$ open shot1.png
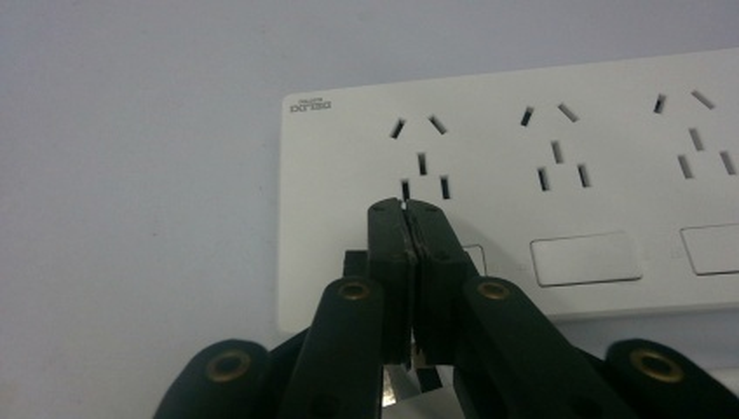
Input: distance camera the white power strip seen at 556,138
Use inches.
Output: 5
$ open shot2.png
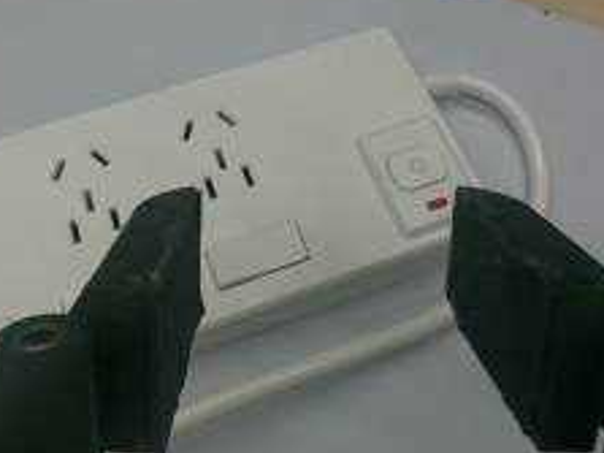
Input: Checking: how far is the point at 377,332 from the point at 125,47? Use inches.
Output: 6
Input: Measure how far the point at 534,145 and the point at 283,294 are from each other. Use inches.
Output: 5
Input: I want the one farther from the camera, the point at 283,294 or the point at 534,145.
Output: point at 534,145
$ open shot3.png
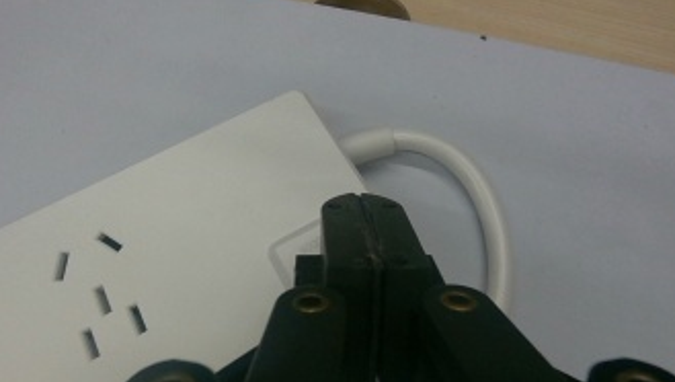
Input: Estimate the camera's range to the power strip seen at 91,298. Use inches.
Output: 5
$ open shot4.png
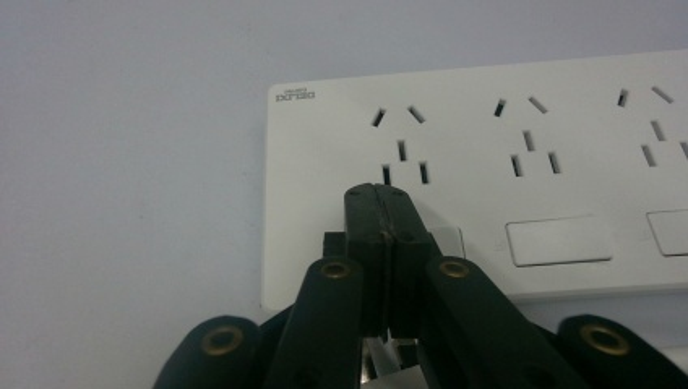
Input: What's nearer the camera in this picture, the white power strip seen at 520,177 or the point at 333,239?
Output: point at 333,239
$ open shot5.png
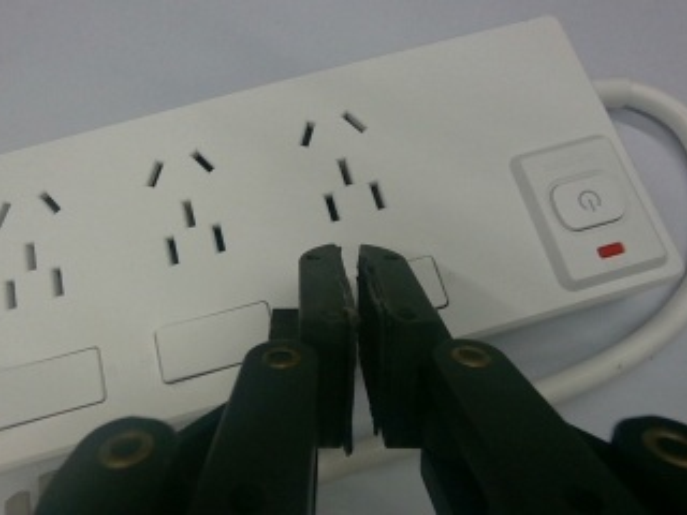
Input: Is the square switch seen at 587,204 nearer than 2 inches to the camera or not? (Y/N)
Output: N
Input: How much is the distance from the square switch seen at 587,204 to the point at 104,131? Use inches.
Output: 5
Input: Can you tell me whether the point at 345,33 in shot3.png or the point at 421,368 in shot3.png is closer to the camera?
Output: point at 421,368 in shot3.png
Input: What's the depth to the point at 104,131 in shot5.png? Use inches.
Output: 5
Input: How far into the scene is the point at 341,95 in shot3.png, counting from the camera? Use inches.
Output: 7
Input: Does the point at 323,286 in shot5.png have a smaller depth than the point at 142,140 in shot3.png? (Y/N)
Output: Y
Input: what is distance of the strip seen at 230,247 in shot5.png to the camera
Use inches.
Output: 5
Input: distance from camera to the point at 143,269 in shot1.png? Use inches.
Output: 6
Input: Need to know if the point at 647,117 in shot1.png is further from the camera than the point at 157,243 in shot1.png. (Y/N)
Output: N
